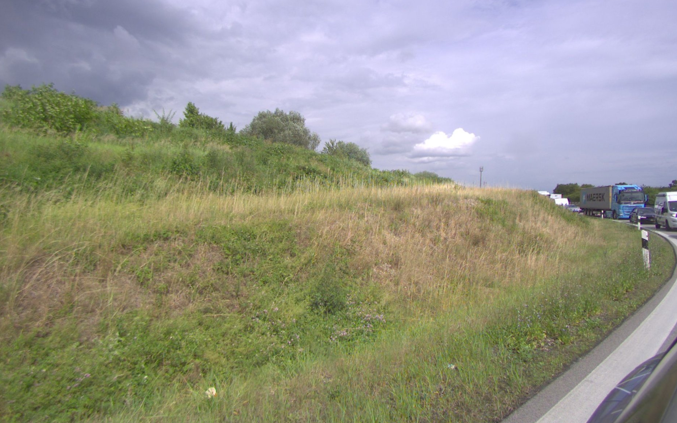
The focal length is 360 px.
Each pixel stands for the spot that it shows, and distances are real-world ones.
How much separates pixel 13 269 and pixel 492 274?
9420 millimetres

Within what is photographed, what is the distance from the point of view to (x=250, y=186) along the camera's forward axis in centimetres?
1451

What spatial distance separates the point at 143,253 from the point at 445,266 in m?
6.57

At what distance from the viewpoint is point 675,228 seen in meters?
24.4

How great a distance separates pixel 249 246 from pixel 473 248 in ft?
22.1

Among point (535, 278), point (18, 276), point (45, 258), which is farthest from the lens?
point (535, 278)

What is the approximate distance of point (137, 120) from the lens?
17.7 meters

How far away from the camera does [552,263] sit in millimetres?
11875

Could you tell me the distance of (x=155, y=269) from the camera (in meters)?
5.20

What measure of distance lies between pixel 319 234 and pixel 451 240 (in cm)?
439

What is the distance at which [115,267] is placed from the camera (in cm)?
489

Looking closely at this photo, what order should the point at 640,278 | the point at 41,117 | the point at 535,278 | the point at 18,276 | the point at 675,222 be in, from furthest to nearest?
the point at 675,222 > the point at 41,117 > the point at 535,278 > the point at 640,278 > the point at 18,276

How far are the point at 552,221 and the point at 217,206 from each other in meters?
17.5

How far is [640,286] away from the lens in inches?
289

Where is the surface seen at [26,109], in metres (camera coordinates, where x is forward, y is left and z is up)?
(13.69, 11.90, 3.73)

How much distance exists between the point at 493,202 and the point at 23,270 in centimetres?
1594

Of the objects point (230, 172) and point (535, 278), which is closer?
point (535, 278)

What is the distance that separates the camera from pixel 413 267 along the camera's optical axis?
8.22 meters

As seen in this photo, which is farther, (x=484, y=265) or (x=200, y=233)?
(x=484, y=265)

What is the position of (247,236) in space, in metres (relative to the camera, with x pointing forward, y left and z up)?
(6.56, 1.65, -0.43)

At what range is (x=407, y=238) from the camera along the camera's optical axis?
946cm

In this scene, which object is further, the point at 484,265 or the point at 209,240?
the point at 484,265

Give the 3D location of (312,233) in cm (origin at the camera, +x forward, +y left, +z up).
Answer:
(736, 54, -43)
